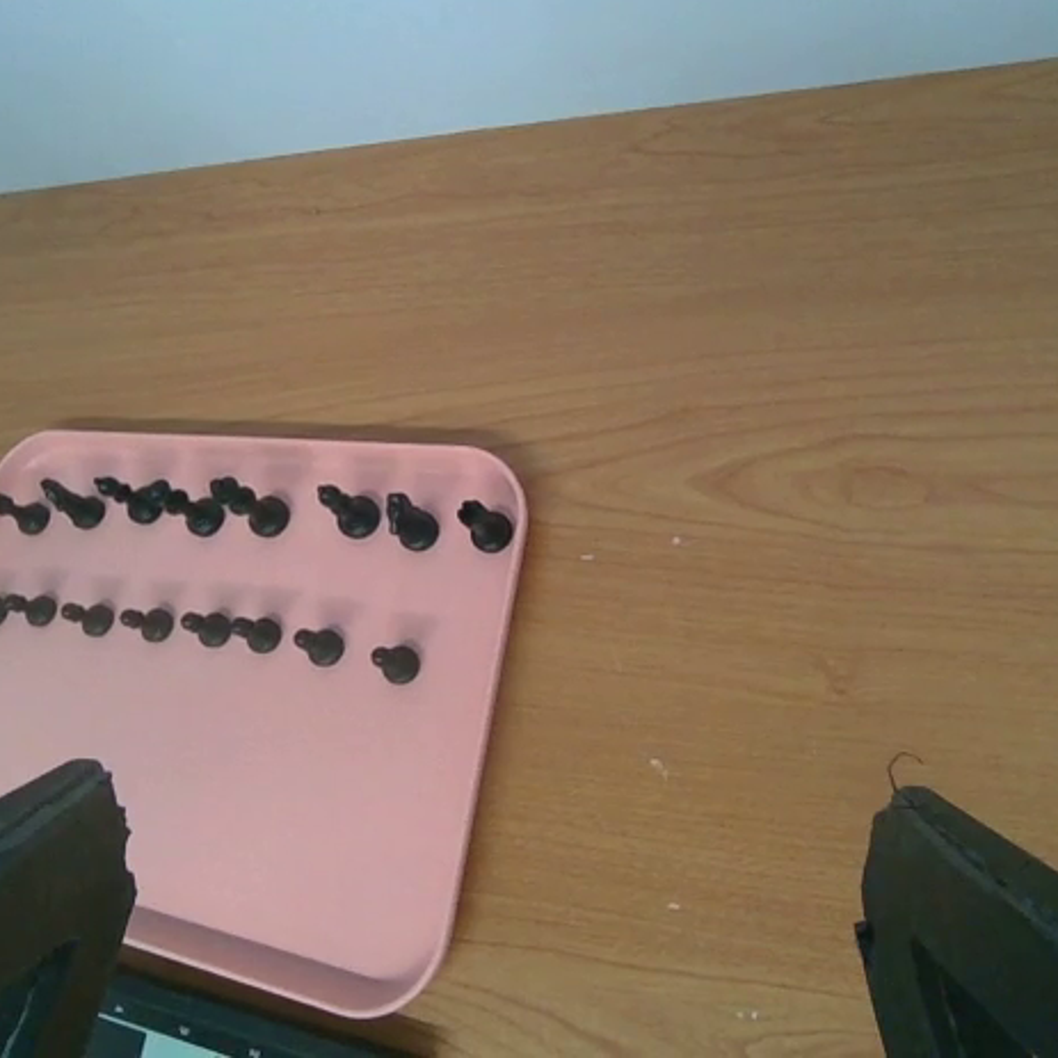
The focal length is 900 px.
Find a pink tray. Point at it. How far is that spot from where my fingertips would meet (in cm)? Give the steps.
Where the fingertips would meet: pixel (502, 825), depth ~ 9.5 cm
Pink tray: pixel (300, 796), depth ~ 36.0 cm
Ahead = object depth - fingertip depth = 36.0 - 9.5 = 26.5 cm
Right of the fingertips ~ -7.9 cm
Down from the fingertips ~ 8.2 cm
Straight-line distance = sqrt(ahead**2 + right**2 + down**2) = sqrt(26.5**2 + (-7.9)**2 + 8.2**2) = 28.8 cm
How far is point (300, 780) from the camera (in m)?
0.36
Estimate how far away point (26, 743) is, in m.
0.42
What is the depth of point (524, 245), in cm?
42.4
